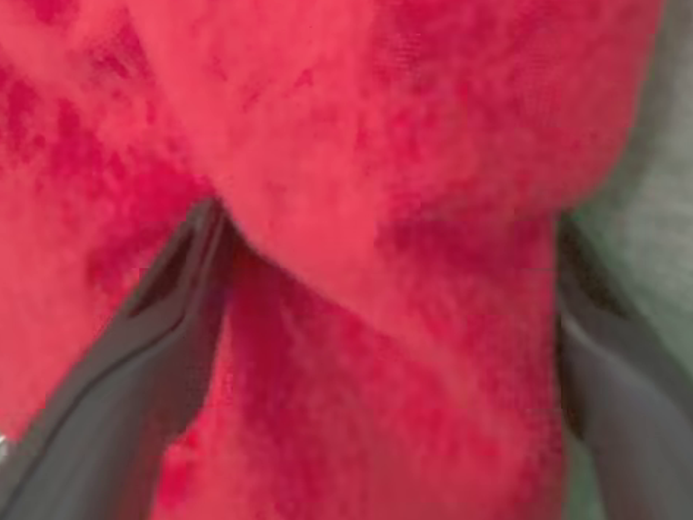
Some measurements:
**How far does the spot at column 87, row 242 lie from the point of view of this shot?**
0.113m

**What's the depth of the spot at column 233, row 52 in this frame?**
0.085m

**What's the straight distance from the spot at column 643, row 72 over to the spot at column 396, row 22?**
0.029m

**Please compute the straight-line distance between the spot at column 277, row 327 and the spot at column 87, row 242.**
0.034m

